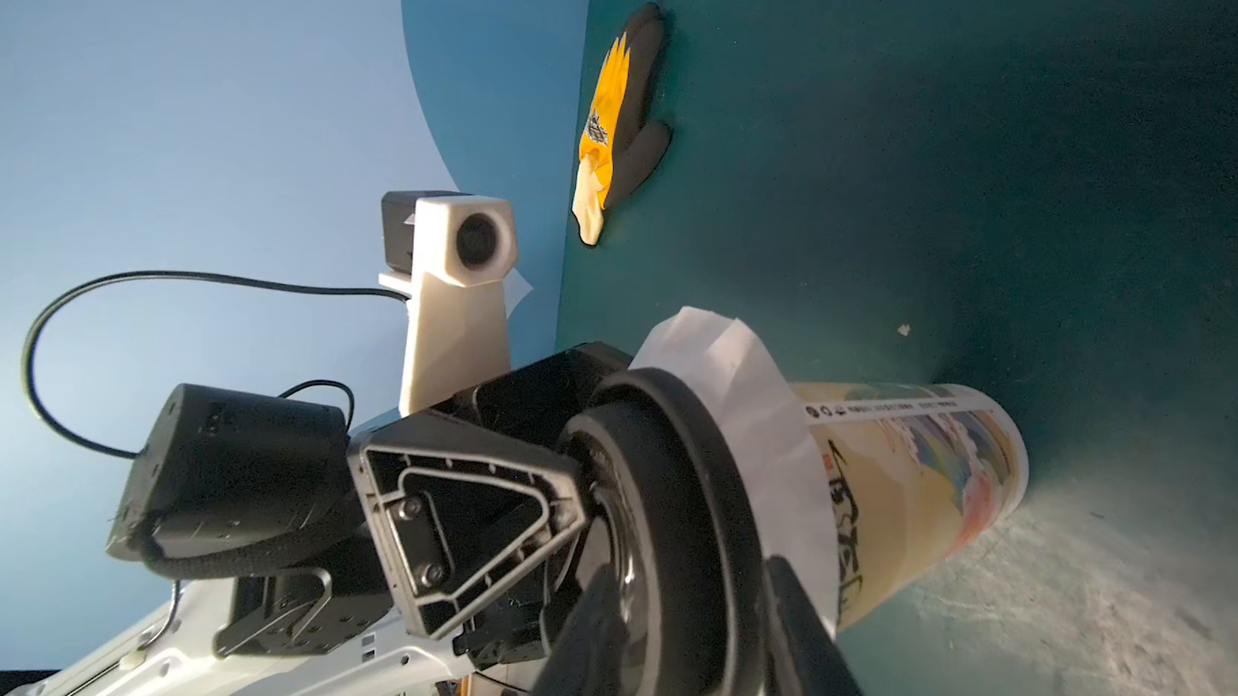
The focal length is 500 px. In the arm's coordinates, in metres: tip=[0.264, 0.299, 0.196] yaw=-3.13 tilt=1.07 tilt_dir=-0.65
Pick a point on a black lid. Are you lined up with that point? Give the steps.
Black lid: at (660, 509)
Spot straight below the gripper: (835, 573)
Gap right in the image ~ -0.021 m
Gap up in the image ~ 0.013 m
Image right, in the arm's axes = (cos(yaw), sin(yaw)) = (cos(-3.13), sin(-3.13)) = (-1.000, -0.012)
Image up, in the arm's axes = (-sin(yaw), cos(yaw)) = (0.012, -1.000)
Move = gap right * image right + gap up * image up = -0.021 * (-1.000, -0.012) + 0.013 * (0.012, -1.000) = (0.021, -0.013) m
New position = tip + move = (0.264, 0.299) + (0.021, -0.013) = (0.285, 0.286) m
Length of the move = sqrt(0.021**2 + (-0.013)**2) = 0.025 m
Lined up (within 0.02 m)? 0.025 >= 0.02, so no
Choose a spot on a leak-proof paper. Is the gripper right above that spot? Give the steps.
Leak-proof paper: at (774, 431)
Spot straight below the gripper: (835, 573)
Gap right in the image ~ -0.011 m
Gap up in the image ~ 0.030 m
Image right, in the arm's axes = (cos(yaw), sin(yaw)) = (cos(-3.13), sin(-3.13)) = (-1.000, -0.012)
Image up, in the arm's axes = (-sin(yaw), cos(yaw)) = (0.012, -1.000)
Move = gap right * image right + gap up * image up = -0.011 * (-1.000, -0.012) + 0.030 * (0.012, -1.000) = (0.011, -0.030) m
New position = tip + move = (0.264, 0.299) + (0.011, -0.030) = (0.275, 0.269) m
Length of the move = sqrt(0.011**2 + (-0.030)**2) = 0.032 m
Lined up (within 0.02 m)? 0.032 >= 0.02, so no
